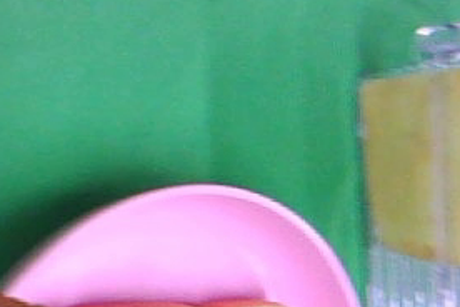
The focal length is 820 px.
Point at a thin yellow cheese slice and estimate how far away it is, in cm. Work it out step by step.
Position in the image: (440, 139)
Edge pixels: (433, 259), (445, 71)
Size in pixels = sqrt((445 - 433)^2 + (259 - 71)^2) = 188 px
Physical size ≈ 8.4 cm
Distance from the camera = focal length * physical size / size in pixels = 820 * 8.4 / 188 = 36.6 cm
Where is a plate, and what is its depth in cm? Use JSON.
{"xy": [189, 244], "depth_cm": 31.7}
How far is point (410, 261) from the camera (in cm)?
40.1
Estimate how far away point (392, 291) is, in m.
0.414
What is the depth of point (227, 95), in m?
0.344
